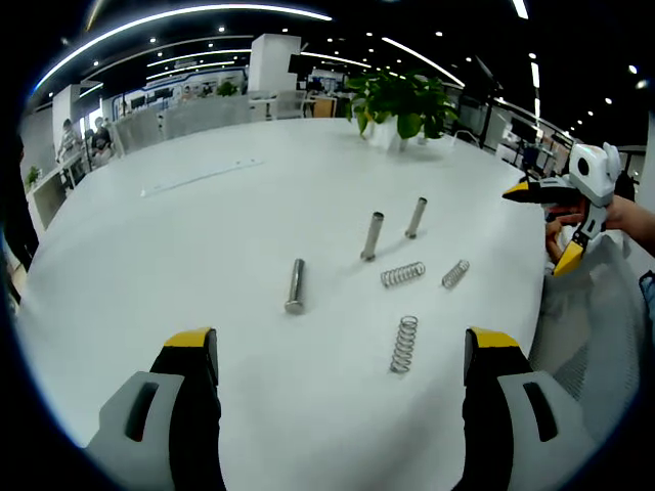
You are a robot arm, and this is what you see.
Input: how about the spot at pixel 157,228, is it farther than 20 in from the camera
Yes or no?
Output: No.
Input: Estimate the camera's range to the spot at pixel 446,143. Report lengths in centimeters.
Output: 107.5 cm from the camera.
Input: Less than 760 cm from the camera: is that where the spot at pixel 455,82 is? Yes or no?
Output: Yes.
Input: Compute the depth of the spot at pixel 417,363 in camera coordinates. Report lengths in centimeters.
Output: Around 15.3 cm.
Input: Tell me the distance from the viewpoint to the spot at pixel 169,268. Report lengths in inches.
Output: Its depth is about 7.8 in.
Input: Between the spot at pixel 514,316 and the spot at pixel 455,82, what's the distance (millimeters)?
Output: Looks like 6627 mm.
